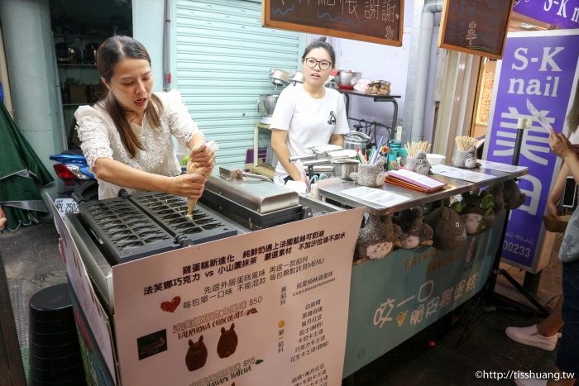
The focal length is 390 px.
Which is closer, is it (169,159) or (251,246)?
(251,246)

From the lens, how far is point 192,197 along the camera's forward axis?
1.53 metres

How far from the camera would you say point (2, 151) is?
4207mm

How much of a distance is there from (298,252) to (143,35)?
3819 millimetres

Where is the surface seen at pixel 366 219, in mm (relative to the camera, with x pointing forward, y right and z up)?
(2023, 393, -136)

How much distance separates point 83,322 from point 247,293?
70 centimetres

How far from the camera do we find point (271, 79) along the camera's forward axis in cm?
557

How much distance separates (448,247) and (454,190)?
32 cm

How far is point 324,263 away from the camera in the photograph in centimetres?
163

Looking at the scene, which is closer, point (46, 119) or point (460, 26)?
point (460, 26)

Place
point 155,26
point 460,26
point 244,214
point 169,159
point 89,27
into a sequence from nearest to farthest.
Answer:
1. point 244,214
2. point 169,159
3. point 460,26
4. point 155,26
5. point 89,27

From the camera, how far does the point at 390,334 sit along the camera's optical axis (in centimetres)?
223

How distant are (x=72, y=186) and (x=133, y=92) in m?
2.77

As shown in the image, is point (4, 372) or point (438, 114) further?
point (438, 114)

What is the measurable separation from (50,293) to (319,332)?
4.32 feet

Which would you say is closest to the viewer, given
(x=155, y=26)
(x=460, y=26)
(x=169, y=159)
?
(x=169, y=159)

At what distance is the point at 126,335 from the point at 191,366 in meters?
0.29

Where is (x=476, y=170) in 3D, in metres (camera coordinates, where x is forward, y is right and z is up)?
(2.62, 1.24, 0.15)

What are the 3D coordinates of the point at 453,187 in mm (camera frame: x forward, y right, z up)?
(2154, 897, 32)

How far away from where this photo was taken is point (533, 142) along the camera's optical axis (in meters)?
3.36

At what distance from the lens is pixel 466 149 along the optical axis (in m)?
2.70

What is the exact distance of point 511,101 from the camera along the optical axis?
346cm

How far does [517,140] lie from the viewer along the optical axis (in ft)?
9.77
